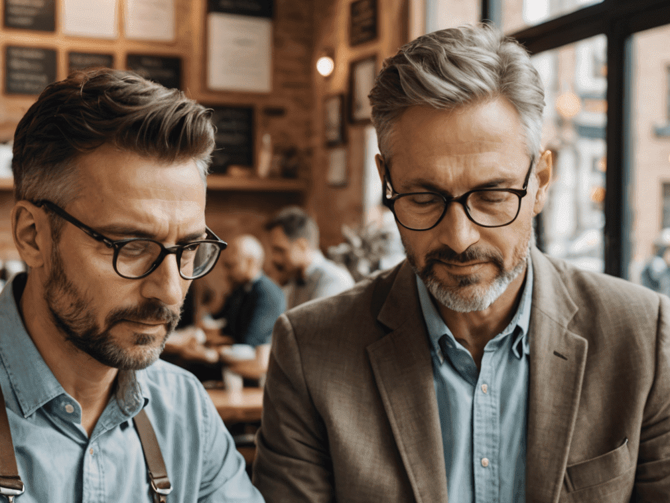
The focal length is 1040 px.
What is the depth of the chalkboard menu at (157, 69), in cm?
718.0
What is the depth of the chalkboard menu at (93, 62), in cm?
697.7
